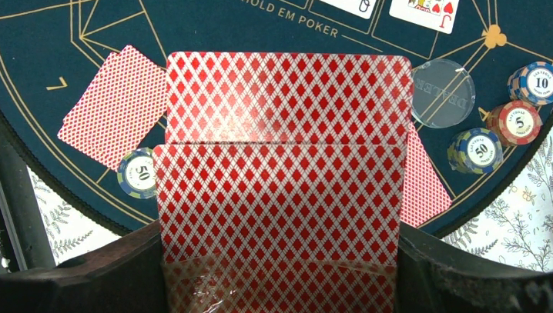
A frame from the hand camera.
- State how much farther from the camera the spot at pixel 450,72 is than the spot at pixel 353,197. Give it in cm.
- 22.0 centimetres.
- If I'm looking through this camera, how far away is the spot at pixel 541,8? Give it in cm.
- 32.2 centimetres.
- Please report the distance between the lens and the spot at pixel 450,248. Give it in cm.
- 8.6 centimetres.
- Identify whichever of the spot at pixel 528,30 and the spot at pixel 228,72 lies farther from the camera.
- The spot at pixel 528,30.
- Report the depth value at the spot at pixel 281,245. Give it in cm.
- 8.8 centimetres.
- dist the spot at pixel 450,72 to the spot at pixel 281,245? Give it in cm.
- 28.8 centimetres.
